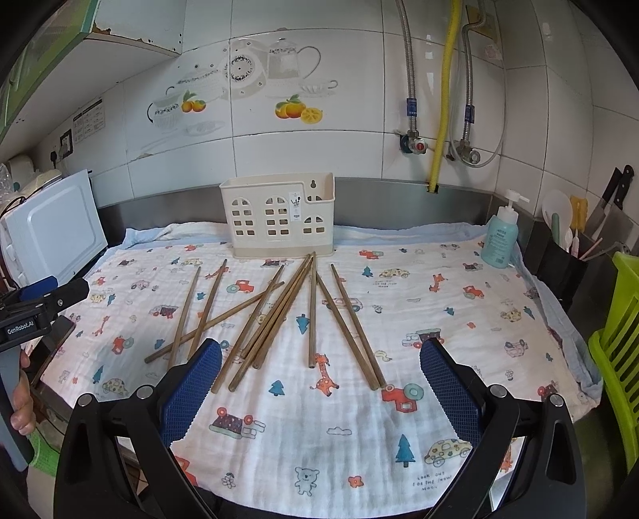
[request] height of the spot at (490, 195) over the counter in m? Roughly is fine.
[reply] 0.10
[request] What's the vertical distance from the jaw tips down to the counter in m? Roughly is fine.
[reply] 0.13
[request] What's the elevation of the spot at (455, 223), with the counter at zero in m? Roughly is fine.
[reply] 0.02
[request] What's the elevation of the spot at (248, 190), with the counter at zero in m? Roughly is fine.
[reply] 0.13
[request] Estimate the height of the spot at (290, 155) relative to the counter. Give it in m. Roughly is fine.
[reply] 0.16
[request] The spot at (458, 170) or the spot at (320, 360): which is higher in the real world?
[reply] spot at (458, 170)
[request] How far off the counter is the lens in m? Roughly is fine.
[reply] 0.23
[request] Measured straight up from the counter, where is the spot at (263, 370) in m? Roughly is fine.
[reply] 0.00
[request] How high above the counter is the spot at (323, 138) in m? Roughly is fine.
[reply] 0.20
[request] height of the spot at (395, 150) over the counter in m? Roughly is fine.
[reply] 0.18
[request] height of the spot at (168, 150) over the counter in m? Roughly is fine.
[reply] 0.22
